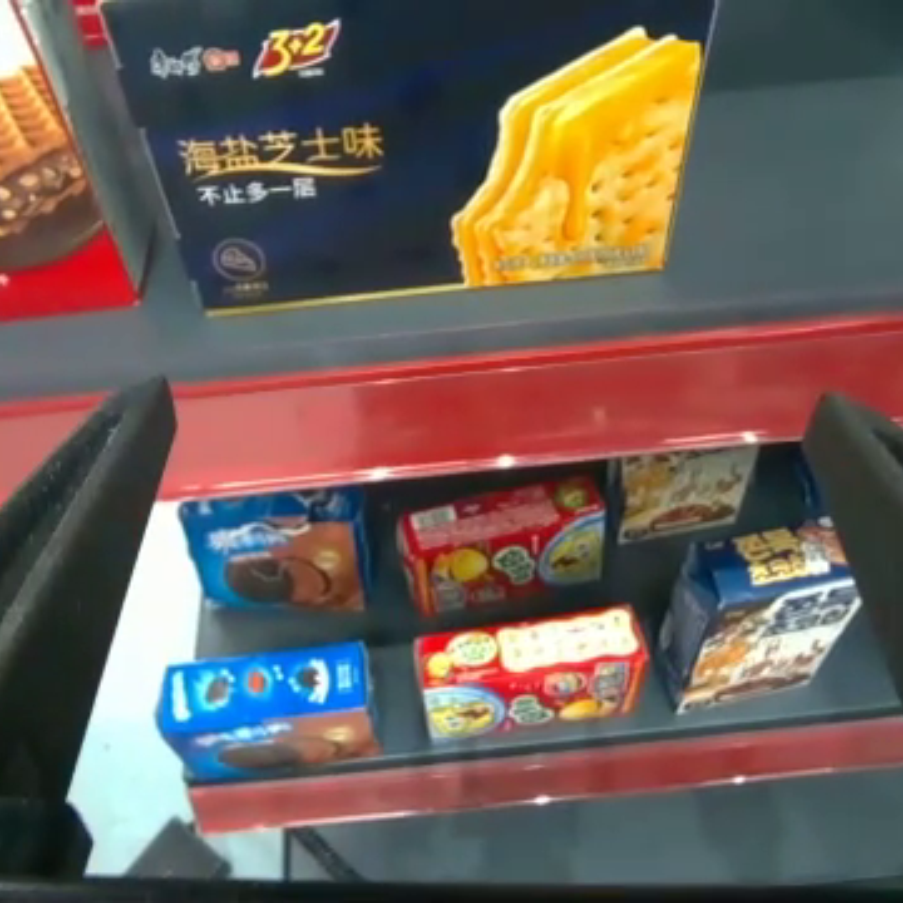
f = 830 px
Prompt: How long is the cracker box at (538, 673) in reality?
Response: 5.6 inches

